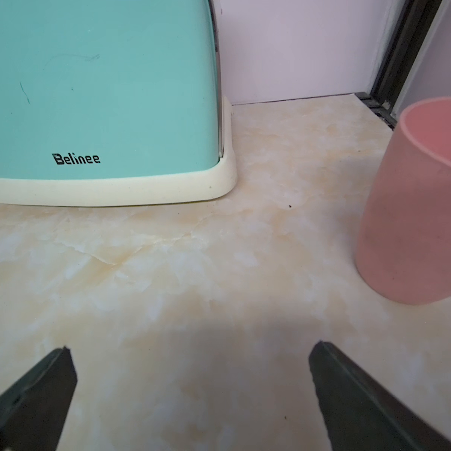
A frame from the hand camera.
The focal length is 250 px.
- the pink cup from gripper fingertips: 13.2 centimeters
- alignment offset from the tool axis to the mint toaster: 10.5 centimeters left / 7.8 centimeters up
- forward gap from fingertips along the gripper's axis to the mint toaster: 15.1 centimeters
